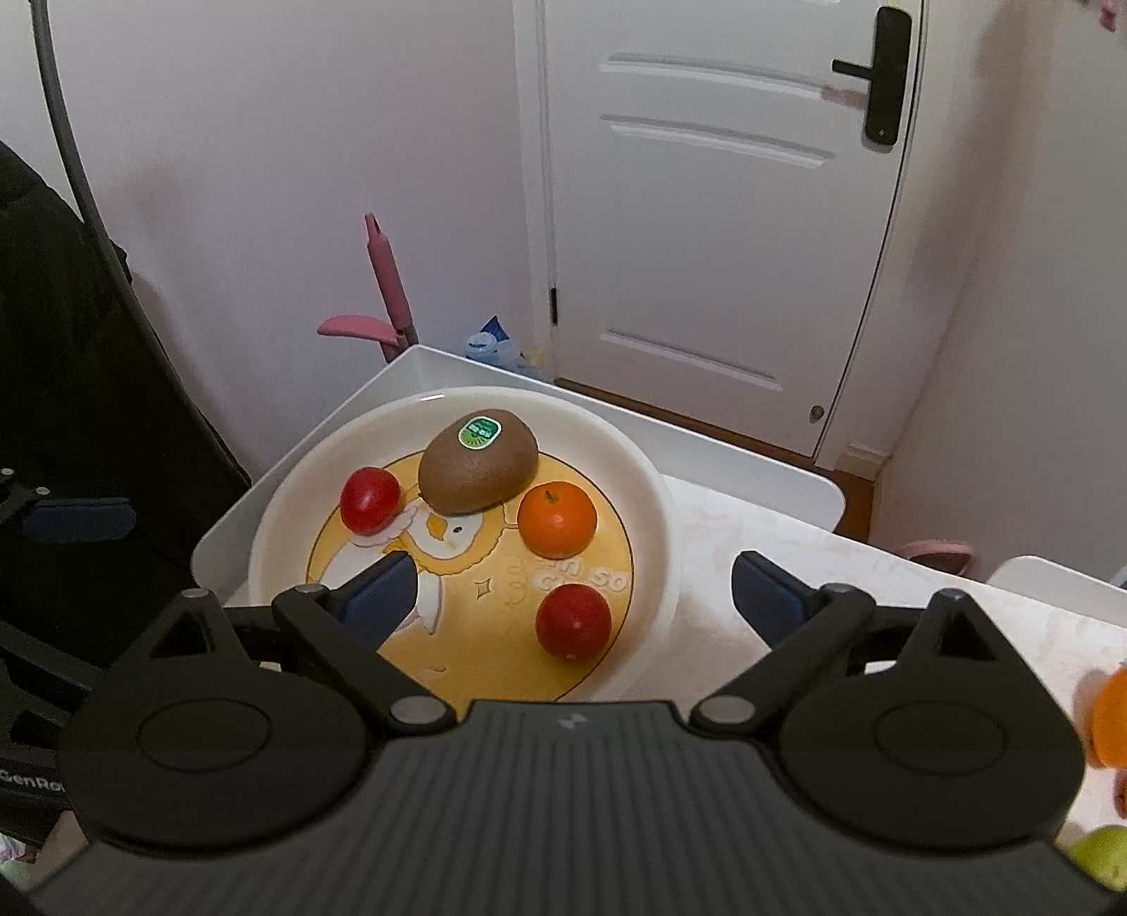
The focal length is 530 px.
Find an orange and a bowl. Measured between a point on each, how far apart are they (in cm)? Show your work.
Orange: at (557, 520), depth ≈ 23.8 cm
Bowl: at (467, 638), depth ≈ 22.3 cm
Gap in the image plane ≈ 6.7 cm
Depth gap = 23.8 - 22.3 = 1.5 cm
Distance = √(gap in the image plane² + depth gap²) = √(6.7² + 1.5²) = 6.9 cm
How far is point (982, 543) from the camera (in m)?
0.527
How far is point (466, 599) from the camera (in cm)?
23.8
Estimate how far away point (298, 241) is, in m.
0.693
